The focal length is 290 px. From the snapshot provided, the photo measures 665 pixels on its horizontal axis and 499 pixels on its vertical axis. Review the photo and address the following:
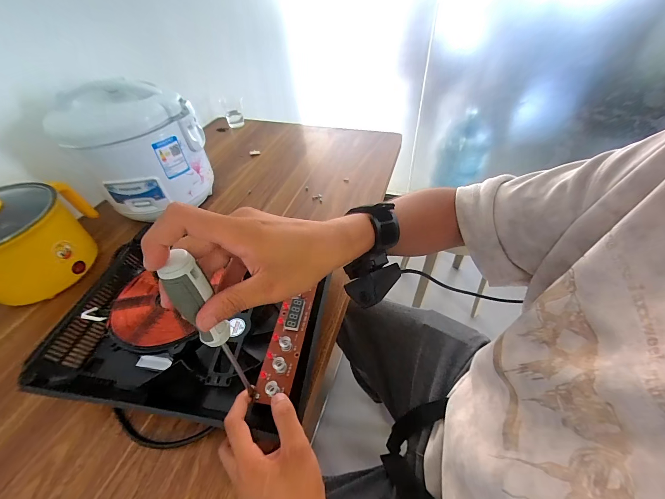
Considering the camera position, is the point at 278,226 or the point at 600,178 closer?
the point at 278,226

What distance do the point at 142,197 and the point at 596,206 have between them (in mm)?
640

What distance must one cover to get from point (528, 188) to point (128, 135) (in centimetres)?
56.7

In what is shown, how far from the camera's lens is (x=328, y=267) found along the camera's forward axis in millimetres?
225

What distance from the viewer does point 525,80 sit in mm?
1157

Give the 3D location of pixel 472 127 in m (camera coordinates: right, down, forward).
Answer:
(0.656, -0.572, 1.341)

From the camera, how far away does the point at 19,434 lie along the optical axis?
0.34m

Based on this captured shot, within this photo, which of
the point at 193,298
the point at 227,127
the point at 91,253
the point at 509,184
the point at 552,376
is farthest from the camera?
the point at 227,127

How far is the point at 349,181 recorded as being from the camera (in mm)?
645

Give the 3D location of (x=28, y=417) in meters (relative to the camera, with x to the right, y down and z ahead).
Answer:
(-0.370, 0.204, 0.349)

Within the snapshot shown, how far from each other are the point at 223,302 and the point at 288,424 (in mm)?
150

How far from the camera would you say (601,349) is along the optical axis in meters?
0.20

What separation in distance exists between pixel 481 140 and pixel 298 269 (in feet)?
4.84

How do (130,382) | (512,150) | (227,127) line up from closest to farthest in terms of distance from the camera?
(130,382)
(227,127)
(512,150)

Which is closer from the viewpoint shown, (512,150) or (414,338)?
(414,338)

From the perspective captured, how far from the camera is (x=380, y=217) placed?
273mm

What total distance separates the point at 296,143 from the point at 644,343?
765 mm

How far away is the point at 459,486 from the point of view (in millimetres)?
288

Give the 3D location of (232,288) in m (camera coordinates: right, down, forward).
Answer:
(-0.072, 0.028, 0.205)

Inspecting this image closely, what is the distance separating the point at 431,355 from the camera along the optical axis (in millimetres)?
506

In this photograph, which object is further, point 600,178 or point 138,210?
point 138,210

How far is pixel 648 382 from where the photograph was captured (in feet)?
0.53

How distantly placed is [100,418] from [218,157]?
1.935ft
